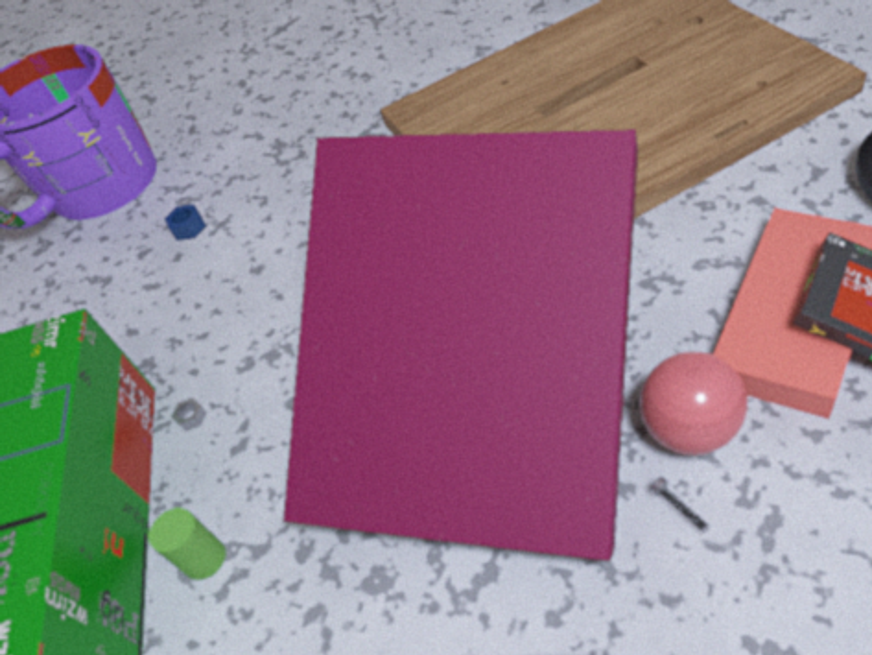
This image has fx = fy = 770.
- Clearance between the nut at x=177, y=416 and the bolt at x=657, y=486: 0.20 m
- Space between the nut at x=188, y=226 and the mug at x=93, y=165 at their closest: 0.05 m
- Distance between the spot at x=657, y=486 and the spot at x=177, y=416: 0.22 m
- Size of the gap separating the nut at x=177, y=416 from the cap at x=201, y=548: 0.06 m
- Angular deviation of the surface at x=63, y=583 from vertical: 0°
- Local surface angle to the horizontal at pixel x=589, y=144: 32°
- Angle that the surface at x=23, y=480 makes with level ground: 0°
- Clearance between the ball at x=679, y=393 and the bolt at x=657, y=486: 0.01 m
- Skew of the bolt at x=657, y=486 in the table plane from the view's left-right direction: 54°
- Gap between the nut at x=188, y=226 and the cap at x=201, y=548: 0.19 m
